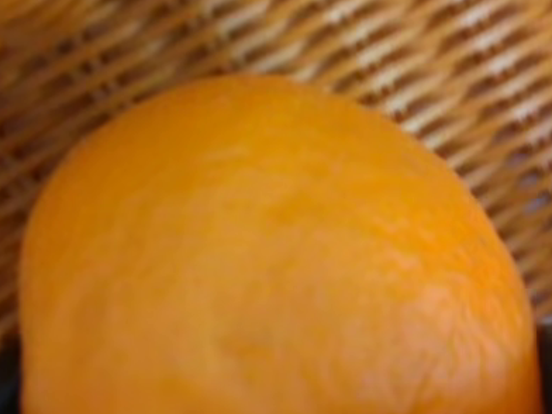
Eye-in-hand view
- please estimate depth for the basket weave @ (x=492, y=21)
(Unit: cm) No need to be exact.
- 15 cm.
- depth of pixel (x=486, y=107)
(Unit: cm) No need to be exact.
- 15 cm.
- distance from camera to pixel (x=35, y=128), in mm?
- 147 mm.
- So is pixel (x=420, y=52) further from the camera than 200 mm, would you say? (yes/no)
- No.
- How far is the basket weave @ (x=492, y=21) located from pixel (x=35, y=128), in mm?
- 81 mm.
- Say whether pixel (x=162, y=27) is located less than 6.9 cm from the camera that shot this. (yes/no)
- No.
